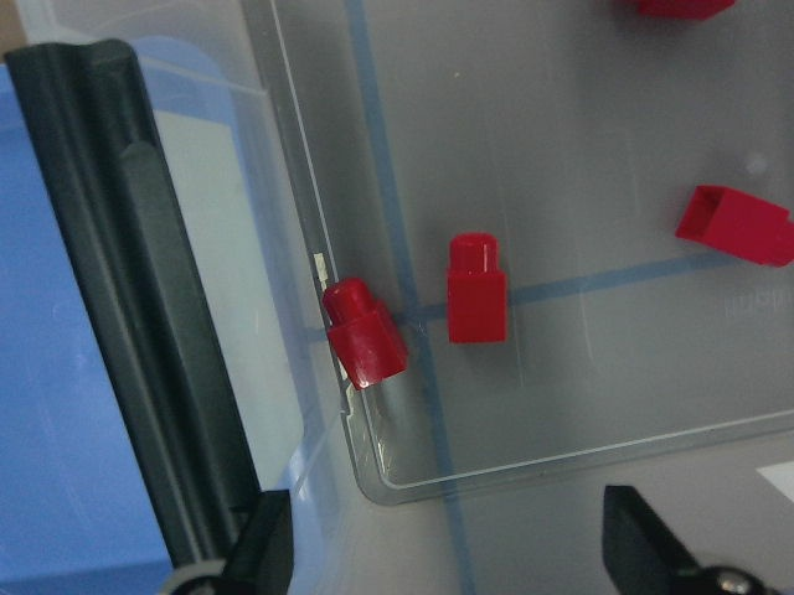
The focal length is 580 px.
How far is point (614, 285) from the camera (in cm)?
34.2
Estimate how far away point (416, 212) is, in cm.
33.5
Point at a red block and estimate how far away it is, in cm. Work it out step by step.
Location: (475, 279)
Edge pixels: (477, 233), (477, 342)
Span in pixels = 342 − 233 = 109 px
Actual span ≈ 5.8 cm
Depth = focal length × actual span / span in pixels = 580 × 5.8 / 109 = 30.9 cm
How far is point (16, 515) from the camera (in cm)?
37.6
